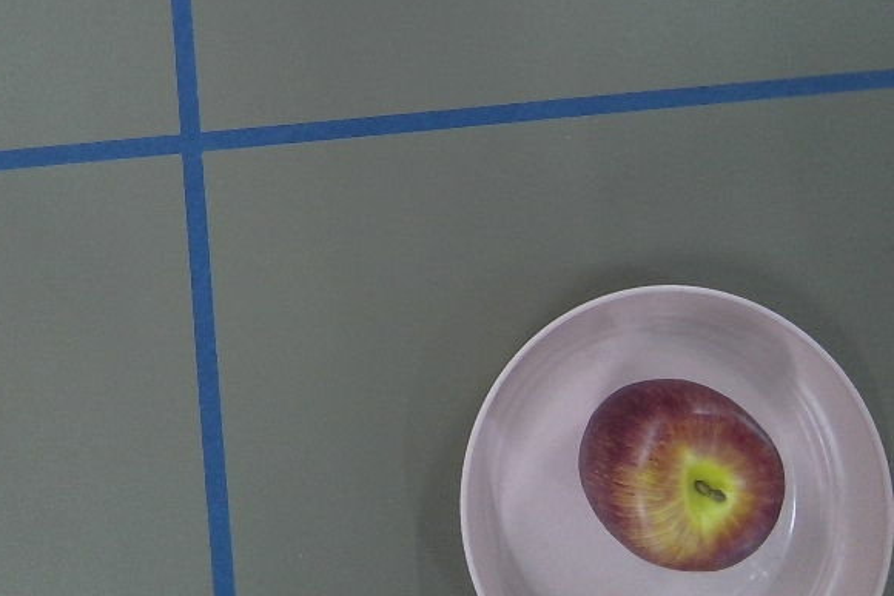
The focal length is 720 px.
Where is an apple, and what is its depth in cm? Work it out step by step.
Position in the image: (680, 468)
Endpoints: (616, 539), (744, 411)
Size in pixels = √((744 - 616)² + (539 - 411)²) = 181 px
Actual size ≈ 7.5 cm
Distance = focal length · actual size / size in pixels = 720 · 7.5 / 181 = 29.8 cm
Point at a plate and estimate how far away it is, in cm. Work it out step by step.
Position in the image: (540, 550)
Endpoints: (469, 447), (880, 447)
Size in pixels = 880 - 469 = 411 px
Actual size ≈ 19.7 cm
Distance = focal length · actual size / size in pixels = 720 · 19.7 / 411 = 34.5 cm
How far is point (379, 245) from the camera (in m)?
0.370
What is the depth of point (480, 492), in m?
0.344
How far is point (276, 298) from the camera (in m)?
0.366
